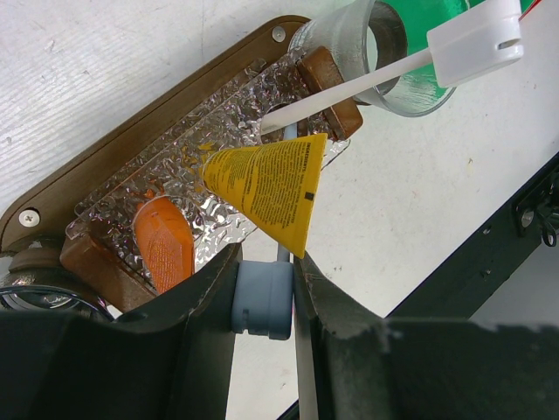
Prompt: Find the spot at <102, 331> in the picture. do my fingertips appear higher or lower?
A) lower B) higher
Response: B

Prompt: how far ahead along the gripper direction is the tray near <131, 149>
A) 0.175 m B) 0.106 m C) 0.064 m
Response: B

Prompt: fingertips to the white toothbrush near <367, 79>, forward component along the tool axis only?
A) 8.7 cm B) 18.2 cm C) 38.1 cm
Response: A

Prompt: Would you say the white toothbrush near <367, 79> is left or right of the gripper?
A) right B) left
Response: A

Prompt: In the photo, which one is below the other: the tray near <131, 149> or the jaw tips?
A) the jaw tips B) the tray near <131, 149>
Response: A

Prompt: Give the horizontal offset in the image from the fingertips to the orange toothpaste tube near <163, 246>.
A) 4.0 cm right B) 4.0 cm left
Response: B

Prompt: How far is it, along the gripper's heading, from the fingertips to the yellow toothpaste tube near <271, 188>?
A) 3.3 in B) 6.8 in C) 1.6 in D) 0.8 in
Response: D

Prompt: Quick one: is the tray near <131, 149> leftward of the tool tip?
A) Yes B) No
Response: A

